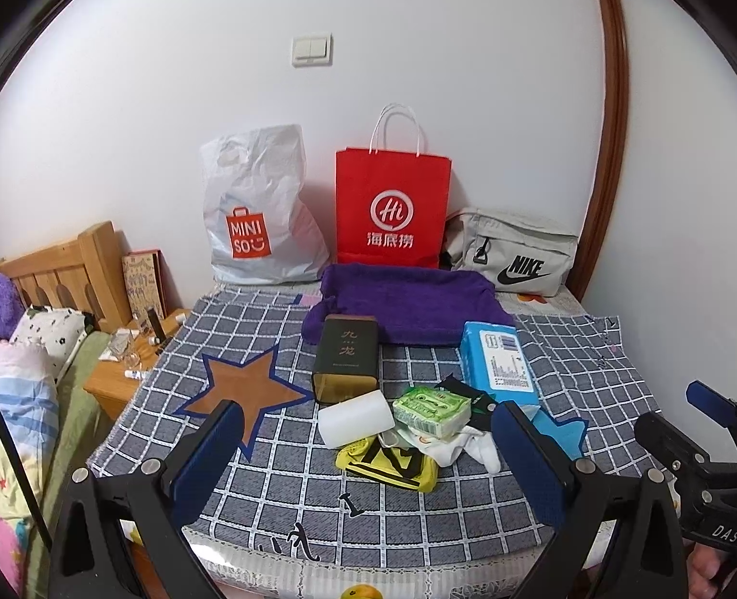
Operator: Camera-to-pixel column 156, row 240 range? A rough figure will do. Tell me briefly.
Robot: About 0.70 m from the camera.
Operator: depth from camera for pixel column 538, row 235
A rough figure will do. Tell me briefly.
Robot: I'd estimate 0.60 m.
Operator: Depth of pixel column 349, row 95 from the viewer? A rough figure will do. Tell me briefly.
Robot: About 0.55 m.
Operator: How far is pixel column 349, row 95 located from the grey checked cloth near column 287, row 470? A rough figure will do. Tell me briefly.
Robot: It's about 0.70 m.
